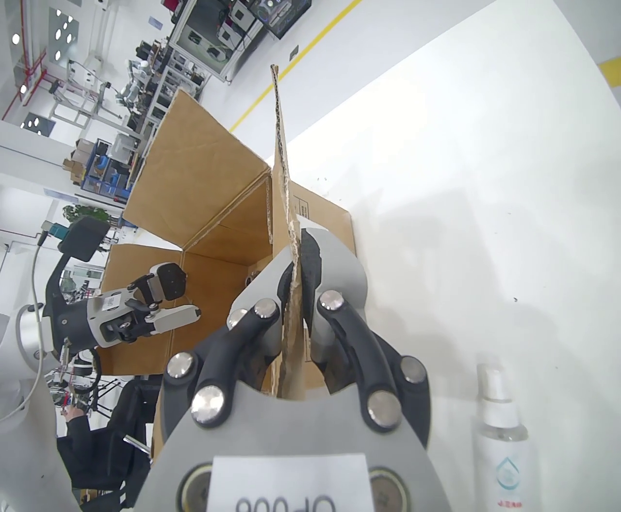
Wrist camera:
### Point x=253, y=345 or the spray bottle near x=503, y=437: which one is nearer the camera?
point x=253, y=345

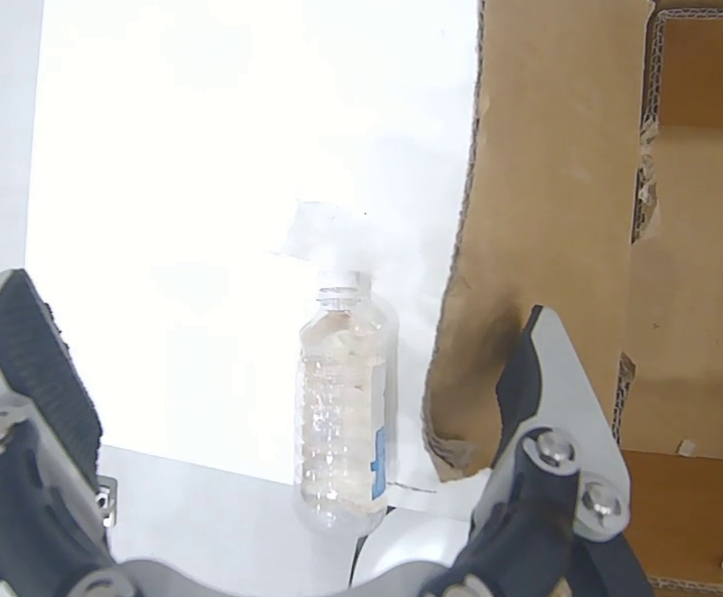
### Point x=206, y=500 or point x=149, y=289: which one is nearer the camera?
point x=149, y=289

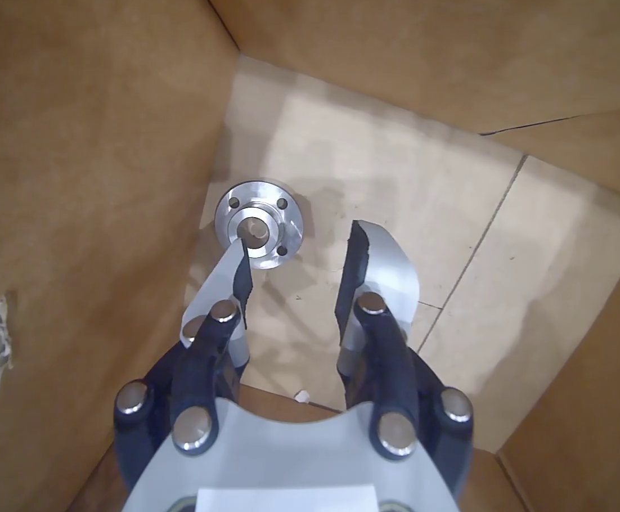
### Point x=156, y=253 or the box floor near x=400, y=183: which one is nearer the camera?
point x=156, y=253

